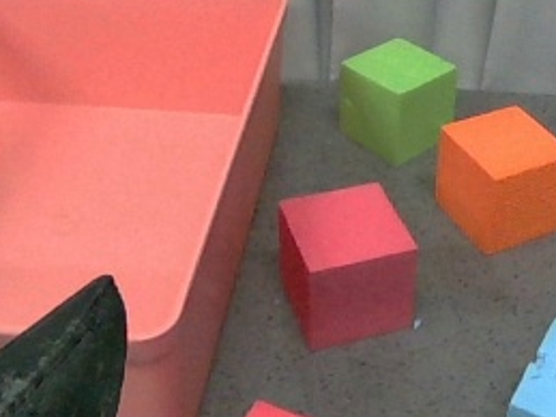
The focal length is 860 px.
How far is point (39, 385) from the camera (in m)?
0.08
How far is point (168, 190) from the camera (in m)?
0.57
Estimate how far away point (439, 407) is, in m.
0.44
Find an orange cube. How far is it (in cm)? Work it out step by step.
Position in the image: (501, 164)
Opposite edges: (488, 112), (521, 241)
Span in the image = √((521 - 488)² + (241 - 112)²) = 133 px
True span ≈ 8.5 cm
Depth = focal length × true span / span in the image = 860 × 8.5 / 133 = 55.0 cm
